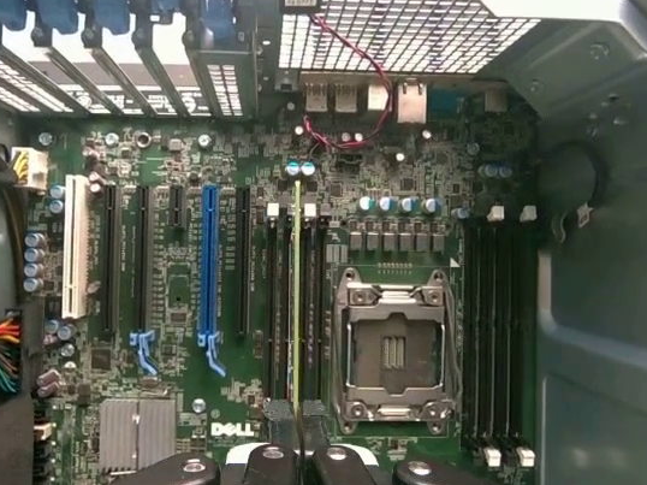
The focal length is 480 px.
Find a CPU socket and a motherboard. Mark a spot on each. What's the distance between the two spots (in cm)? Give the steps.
CPU socket: at (389, 333), depth ≈ 29.6 cm
Motherboard: at (255, 265), depth ≈ 29.9 cm
Difference in the image plane ≈ 9.4 cm
Depth difference = 29.9 - 29.6 = 0.3 cm
Straight-line distance = √(difference in the image plane² + depth difference²) = √(9.4² + 0.3²) = 9.4 cm
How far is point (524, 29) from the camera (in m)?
0.209
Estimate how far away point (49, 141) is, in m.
0.299
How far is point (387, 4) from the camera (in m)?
0.191
